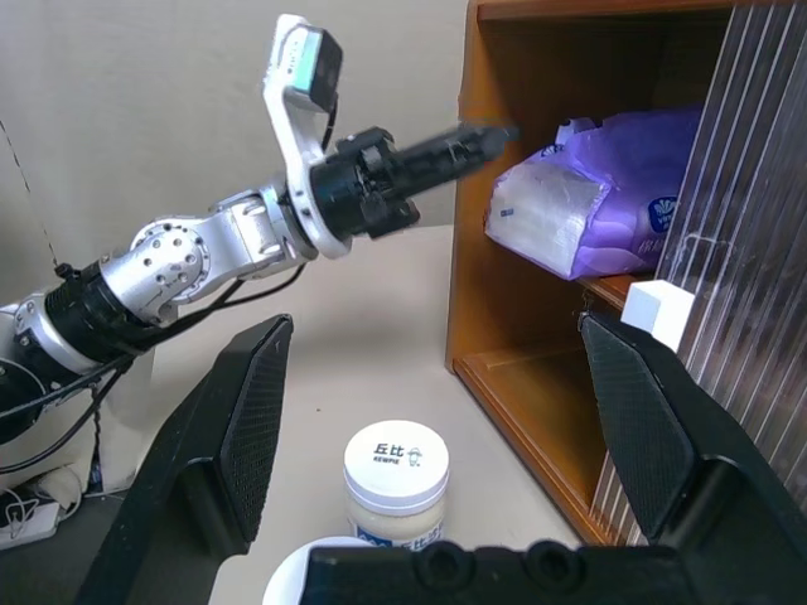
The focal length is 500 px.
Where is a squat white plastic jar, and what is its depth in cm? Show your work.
Position in the image: (396, 459)
Edges: (346, 485), (447, 485)
Span in the image = 447 − 346 = 101 px
Physical span ≈ 4.8 cm
Distance from the camera = focal length × physical span / span in the image = 500 × 4.8 / 101 = 23.8 cm
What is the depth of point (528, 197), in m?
0.306
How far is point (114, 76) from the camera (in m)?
0.877
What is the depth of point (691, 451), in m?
0.068
